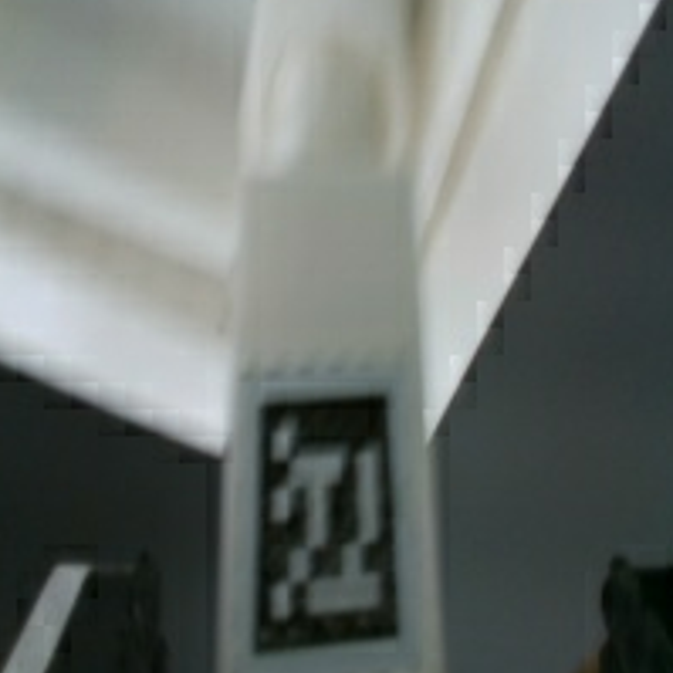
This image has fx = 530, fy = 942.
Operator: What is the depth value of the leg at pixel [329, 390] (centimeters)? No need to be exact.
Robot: 8 cm
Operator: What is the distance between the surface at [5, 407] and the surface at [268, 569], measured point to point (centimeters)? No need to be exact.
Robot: 15 cm
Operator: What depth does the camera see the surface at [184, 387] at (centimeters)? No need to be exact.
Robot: 13 cm
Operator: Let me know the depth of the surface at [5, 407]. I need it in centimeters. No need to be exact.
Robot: 18 cm
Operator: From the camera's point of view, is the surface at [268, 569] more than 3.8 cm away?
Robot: Yes
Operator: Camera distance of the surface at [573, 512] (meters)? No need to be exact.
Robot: 0.21 m
